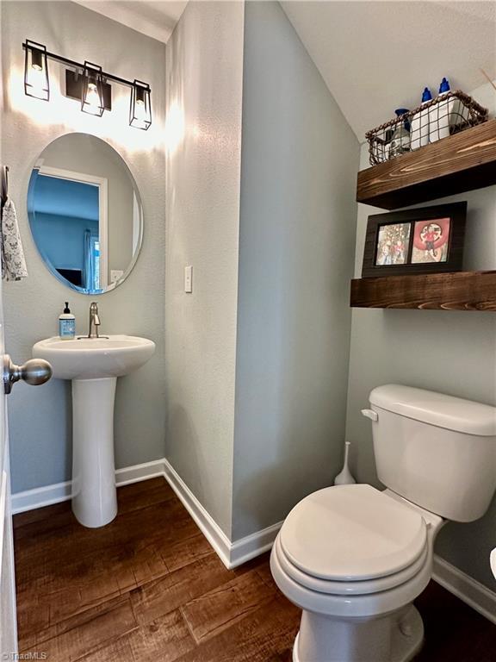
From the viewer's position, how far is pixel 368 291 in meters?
1.35

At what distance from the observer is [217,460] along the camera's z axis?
1.46 meters

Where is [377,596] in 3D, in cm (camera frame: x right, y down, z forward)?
(32, 66, 84)

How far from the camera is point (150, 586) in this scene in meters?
1.30

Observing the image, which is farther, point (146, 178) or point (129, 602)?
point (146, 178)

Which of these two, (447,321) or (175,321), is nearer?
(447,321)

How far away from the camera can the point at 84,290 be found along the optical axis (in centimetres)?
174

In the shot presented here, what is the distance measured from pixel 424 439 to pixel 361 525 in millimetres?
357

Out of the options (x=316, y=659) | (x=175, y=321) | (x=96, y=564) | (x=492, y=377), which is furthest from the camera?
(x=175, y=321)

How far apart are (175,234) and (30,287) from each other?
2.43 feet

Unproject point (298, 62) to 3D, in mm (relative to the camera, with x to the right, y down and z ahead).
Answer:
(200, -1066, 1352)

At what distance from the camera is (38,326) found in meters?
1.64

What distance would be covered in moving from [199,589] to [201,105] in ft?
6.46

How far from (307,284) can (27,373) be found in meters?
1.09

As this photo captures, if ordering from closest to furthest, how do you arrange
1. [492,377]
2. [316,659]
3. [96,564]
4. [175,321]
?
[316,659]
[492,377]
[96,564]
[175,321]

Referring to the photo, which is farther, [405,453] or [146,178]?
[146,178]

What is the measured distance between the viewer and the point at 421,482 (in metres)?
1.16

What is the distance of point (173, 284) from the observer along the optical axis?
73.2 inches

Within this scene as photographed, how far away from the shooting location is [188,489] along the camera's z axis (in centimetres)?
177

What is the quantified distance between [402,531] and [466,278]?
786 millimetres

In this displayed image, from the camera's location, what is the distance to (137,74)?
1.78 metres

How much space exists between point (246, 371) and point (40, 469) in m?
1.24

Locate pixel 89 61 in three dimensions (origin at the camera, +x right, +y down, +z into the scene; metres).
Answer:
(-0.77, -1.31, 1.66)
